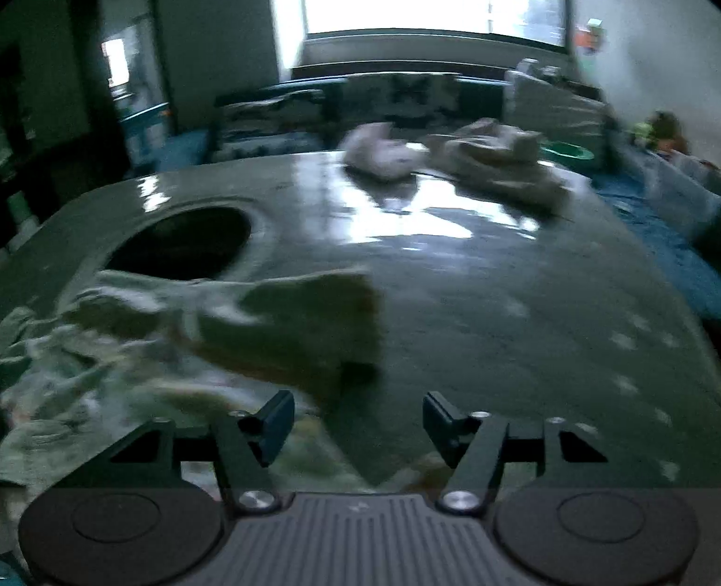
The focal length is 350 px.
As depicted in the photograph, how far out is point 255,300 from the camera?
0.257 m

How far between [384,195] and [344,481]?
0.361 meters

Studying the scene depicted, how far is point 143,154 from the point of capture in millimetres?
2774

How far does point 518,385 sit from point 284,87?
2.005m

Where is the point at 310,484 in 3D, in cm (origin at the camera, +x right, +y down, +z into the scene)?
(-2.7, 10.1, 16.4)

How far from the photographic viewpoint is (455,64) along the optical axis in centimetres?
179.2

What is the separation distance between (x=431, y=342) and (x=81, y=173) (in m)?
3.174

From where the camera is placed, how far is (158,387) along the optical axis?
21.6 centimetres

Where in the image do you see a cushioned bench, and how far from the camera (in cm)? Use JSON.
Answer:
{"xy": [358, 107], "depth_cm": 164.5}

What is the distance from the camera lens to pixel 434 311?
0.882ft

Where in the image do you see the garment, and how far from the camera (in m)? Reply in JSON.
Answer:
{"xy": [171, 337], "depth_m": 0.248}

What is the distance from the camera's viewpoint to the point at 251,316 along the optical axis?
248 mm

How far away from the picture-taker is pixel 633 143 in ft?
4.156

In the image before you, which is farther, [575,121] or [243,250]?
[575,121]

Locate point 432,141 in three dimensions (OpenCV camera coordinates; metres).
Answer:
(0.120, -0.253, 0.533)

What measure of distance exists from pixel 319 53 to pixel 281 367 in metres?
2.587

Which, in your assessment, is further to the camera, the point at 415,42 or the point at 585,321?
the point at 415,42

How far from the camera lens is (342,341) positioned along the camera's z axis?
0.226m

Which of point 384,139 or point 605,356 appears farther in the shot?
point 384,139
